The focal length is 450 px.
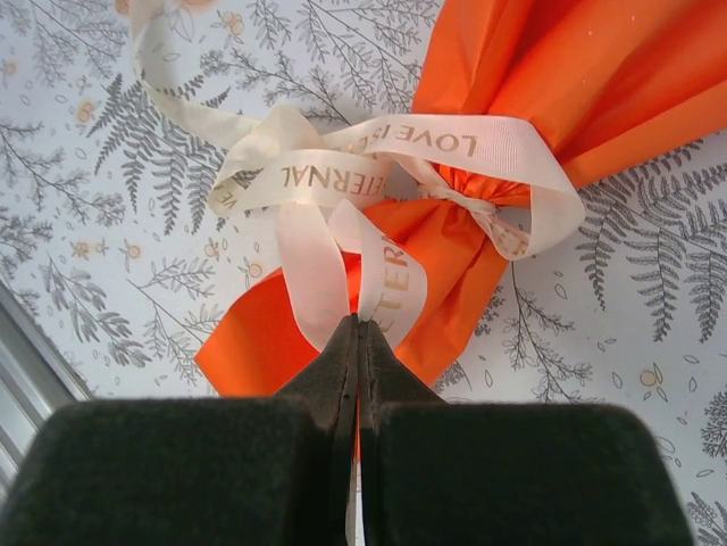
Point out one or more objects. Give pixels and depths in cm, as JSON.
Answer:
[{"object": "paper", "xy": [546, 68], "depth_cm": 17.4}, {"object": "printed ribbon", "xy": [374, 159], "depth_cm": 19.9}]

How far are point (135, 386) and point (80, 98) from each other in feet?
0.669

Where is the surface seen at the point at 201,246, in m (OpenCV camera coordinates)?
(-0.104, -0.016, 0.282)

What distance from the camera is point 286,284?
0.180 metres

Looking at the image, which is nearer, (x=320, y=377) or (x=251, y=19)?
(x=320, y=377)

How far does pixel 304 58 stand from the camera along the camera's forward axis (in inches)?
10.76

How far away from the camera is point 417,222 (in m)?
0.200

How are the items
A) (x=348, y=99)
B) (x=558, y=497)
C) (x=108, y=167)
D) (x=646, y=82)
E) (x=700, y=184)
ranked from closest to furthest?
1. (x=558, y=497)
2. (x=646, y=82)
3. (x=700, y=184)
4. (x=348, y=99)
5. (x=108, y=167)

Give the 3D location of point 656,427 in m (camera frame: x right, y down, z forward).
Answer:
(0.143, 0.077, 0.219)

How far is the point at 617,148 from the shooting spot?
181 millimetres

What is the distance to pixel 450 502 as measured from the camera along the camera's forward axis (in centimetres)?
3.0

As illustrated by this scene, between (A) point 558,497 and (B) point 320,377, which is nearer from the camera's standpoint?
(A) point 558,497

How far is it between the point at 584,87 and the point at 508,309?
0.114 metres

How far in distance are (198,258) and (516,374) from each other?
0.660ft

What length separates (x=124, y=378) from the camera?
0.950 ft

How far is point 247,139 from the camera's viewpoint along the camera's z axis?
26.2 cm

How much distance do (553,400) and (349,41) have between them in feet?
0.769

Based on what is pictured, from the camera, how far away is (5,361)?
12.33 inches
